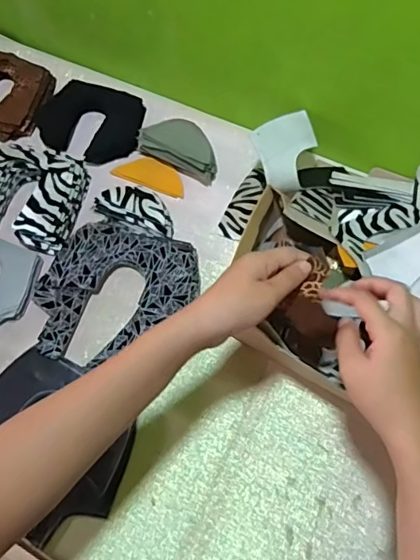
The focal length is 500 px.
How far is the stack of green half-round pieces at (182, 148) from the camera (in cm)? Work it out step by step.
Opposite edges: (140, 131), (217, 170)
Real size ≈ 12.7 cm
Size in the image = √((217 - 140)² + (170 - 131)²) = 86 px
Depth = focal length · real size / size in the image = 500 · 12.7 / 86 = 73.8 cm
